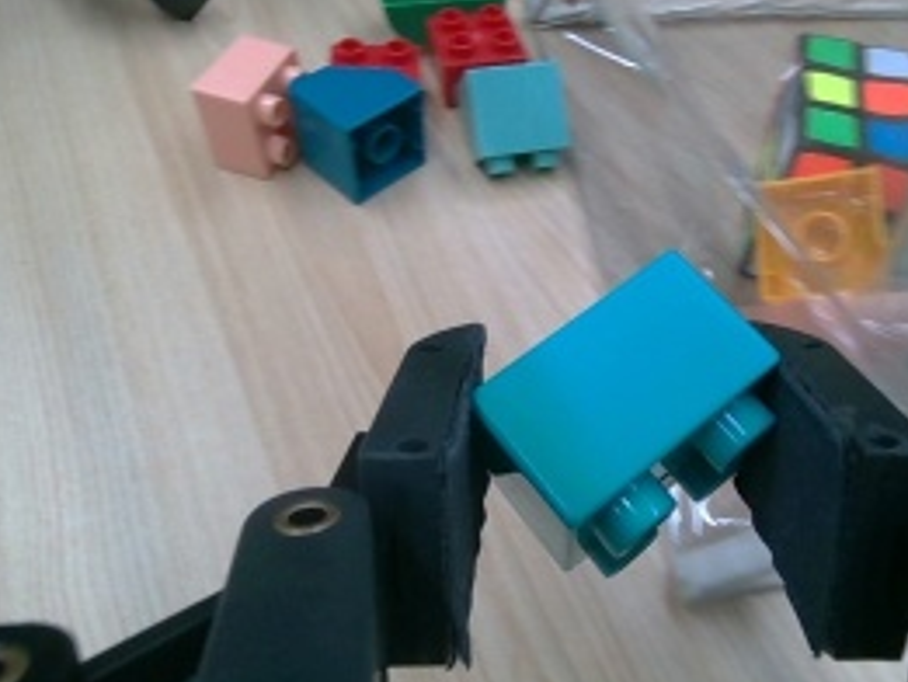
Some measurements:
(1) does moving the orange brick near (819,231) to the teal toy brick near (617,391) mean bringing it closer to the camera or farther from the camera?
Solution: Closer
(2) The teal toy brick near (617,391) won't move. To reach it, does the orange brick near (819,231) go up or down in the image?
Solution: Down
(3) Which direction, right or left, would a robot push the orange brick near (819,231) to get it to the teal toy brick near (617,391)?
Solution: Left
(4) is the orange brick near (819,231) too wide for a gripper opening of 0.02 metres? True or false?
Solution: True
